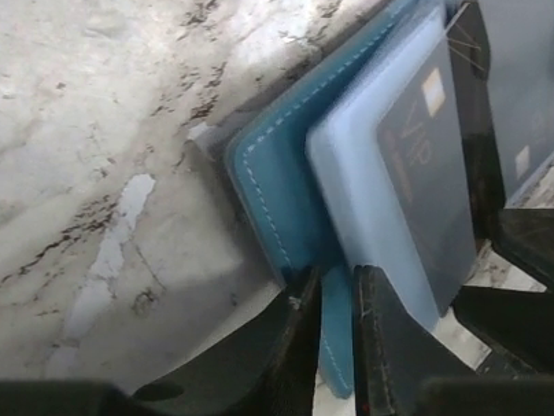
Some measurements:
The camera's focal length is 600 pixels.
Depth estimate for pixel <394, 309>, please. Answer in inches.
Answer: approximately 4.3 in
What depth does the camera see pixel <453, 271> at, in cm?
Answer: approximately 18.3 cm
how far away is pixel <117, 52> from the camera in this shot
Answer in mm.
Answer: approximately 112 mm
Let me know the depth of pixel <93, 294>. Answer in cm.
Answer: approximately 12.5 cm
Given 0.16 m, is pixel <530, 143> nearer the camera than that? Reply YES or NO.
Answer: NO
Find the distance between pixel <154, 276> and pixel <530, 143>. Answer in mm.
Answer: approximately 138 mm
